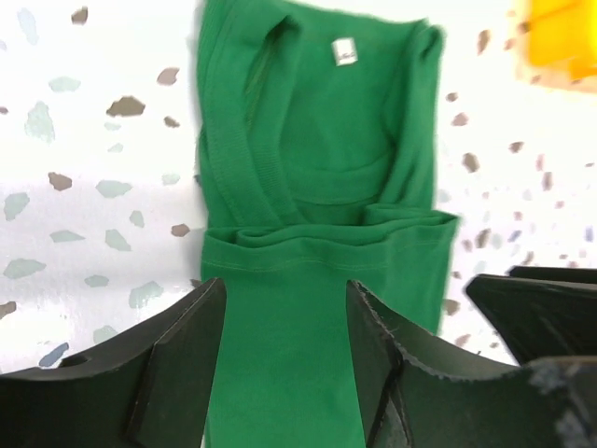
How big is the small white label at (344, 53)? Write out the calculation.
Actual span ≈ 1.7 cm
Endpoints: (342, 39), (347, 64)
Span in the image = √((347 − 342)² + (64 − 39)²) = 25 px
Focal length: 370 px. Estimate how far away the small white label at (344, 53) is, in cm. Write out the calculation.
Distance from the camera = focal length × actual span ÷ span in the image = 370 × 1.7 ÷ 25 = 25.2 cm
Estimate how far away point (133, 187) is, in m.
0.203
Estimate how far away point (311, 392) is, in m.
0.246
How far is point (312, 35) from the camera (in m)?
0.232
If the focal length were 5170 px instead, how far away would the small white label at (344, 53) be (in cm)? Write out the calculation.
Distance from the camera = focal length × actual span ÷ span in the image = 5170 × 1.7 ÷ 25 = 351.6 cm
